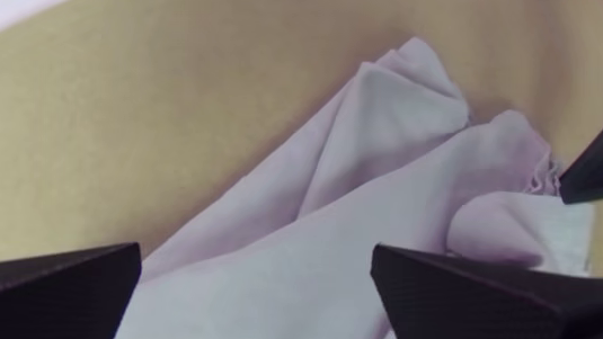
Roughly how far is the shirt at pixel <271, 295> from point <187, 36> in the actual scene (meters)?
0.17 meters.

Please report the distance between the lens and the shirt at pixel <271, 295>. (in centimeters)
20 centimeters.

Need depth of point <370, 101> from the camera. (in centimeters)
23 centimeters.

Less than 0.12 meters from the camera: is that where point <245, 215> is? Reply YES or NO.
NO.

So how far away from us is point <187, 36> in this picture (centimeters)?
23 centimeters.

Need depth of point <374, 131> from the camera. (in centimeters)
23 centimeters.

